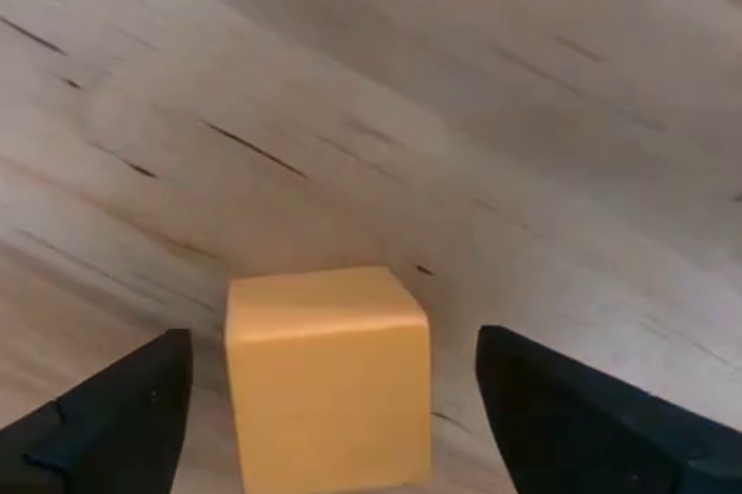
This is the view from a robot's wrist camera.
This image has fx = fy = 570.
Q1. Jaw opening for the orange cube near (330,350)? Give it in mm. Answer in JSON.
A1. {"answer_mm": 31}

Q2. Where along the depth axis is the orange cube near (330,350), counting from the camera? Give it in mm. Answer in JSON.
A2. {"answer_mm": 87}

